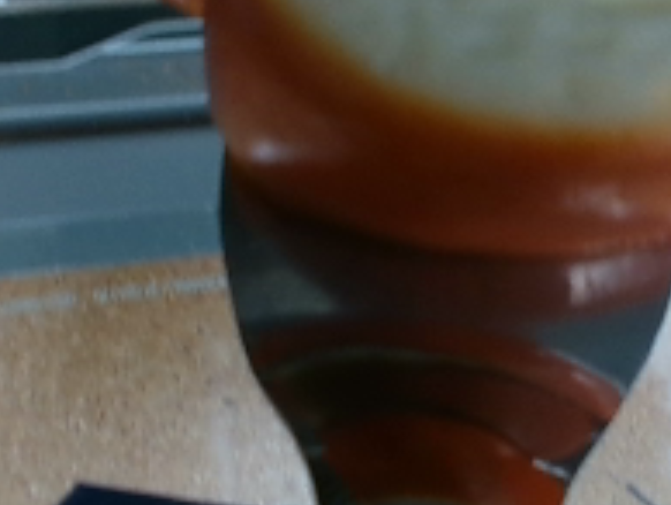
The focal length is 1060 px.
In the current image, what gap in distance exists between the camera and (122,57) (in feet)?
0.559

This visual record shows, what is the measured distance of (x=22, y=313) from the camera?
249 millimetres

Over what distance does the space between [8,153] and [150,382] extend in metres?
0.089

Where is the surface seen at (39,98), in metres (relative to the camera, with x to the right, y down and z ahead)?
(-0.047, -0.024, 0.170)

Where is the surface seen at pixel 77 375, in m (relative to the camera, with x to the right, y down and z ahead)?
(-0.061, 0.029, 0.251)

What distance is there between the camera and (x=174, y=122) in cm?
18.3

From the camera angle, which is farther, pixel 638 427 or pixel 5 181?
pixel 638 427

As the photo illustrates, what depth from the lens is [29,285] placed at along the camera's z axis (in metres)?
0.250

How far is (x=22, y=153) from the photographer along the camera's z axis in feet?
0.590

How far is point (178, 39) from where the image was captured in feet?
0.566

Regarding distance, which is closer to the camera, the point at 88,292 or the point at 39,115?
the point at 39,115

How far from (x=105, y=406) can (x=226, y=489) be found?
0.036 m

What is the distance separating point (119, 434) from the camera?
25.2 cm

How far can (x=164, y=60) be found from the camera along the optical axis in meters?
0.173

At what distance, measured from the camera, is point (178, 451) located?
0.834 ft

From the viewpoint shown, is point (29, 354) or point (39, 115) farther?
point (29, 354)

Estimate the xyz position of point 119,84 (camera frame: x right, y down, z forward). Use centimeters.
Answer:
(-3.5, -2.7, 17.2)

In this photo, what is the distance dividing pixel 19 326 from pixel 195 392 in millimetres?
44

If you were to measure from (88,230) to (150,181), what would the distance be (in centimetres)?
1.4

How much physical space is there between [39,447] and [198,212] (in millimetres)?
92
